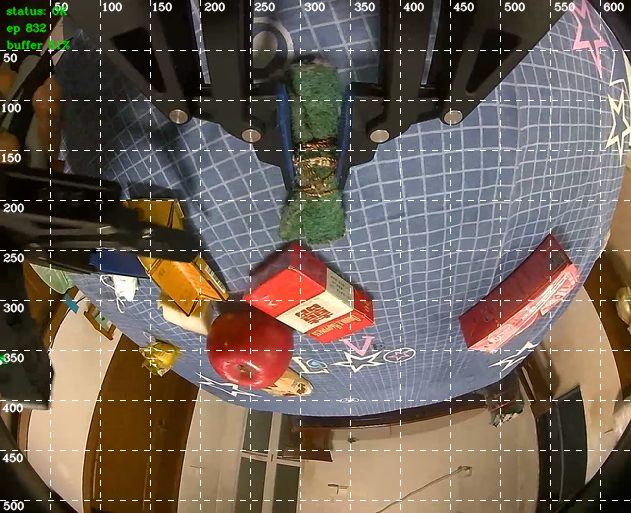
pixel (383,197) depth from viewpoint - 13 centimeters
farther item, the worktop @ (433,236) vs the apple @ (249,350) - the apple
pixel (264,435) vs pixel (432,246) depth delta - 157 centimeters
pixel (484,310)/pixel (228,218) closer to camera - pixel (228,218)
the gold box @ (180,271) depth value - 17 centimeters
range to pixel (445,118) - 6 centimeters
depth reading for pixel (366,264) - 17 centimeters
